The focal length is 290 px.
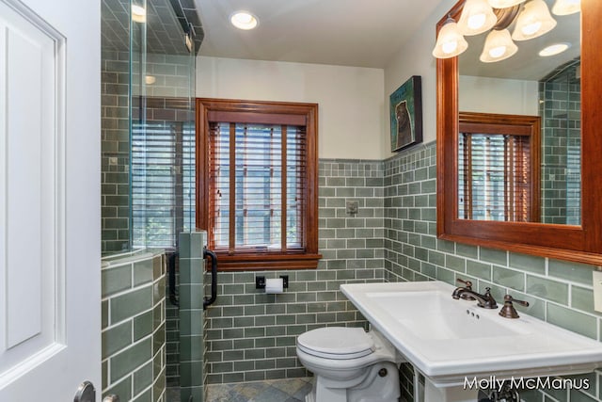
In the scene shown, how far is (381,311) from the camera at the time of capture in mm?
1152

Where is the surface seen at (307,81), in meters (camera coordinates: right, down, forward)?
(0.05, -0.98, 2.38)

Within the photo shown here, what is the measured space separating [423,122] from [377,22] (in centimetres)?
70

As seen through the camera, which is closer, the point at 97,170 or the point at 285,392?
the point at 97,170

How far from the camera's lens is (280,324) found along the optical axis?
2324 millimetres

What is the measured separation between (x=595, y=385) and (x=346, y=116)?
2.07 m

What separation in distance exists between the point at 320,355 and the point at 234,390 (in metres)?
0.95

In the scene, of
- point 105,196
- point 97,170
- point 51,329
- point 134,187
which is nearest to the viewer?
point 51,329

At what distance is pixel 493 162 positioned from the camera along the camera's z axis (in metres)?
1.35

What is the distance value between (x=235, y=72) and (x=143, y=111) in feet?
4.17

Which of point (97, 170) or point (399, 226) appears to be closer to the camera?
point (97, 170)

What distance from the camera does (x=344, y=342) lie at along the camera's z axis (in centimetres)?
179

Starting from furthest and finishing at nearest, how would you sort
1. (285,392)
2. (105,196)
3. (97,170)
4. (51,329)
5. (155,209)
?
(285,392)
(155,209)
(105,196)
(97,170)
(51,329)

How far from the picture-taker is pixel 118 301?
84cm

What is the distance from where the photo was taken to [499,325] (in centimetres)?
108

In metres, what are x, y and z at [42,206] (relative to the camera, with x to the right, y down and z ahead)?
(-0.42, 0.01, 0.48)

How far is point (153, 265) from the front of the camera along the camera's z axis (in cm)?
101

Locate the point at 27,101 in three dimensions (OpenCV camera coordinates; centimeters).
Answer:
(-42, -15, 45)

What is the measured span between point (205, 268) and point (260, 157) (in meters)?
0.95

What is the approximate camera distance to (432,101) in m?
1.74

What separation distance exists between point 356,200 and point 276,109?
38.7 inches

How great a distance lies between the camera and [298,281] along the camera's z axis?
235 centimetres

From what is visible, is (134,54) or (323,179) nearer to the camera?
(134,54)
